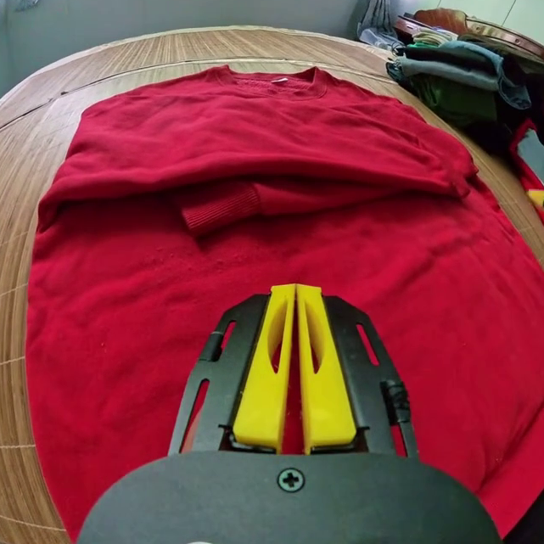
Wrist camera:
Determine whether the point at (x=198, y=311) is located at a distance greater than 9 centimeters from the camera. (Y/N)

Y

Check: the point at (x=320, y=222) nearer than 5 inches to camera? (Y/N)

N

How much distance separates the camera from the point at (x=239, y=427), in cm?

6.0 centimeters

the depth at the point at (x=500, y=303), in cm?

21.3 centimeters

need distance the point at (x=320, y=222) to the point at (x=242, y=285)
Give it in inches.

4.0 inches

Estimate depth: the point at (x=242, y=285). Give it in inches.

7.2 inches

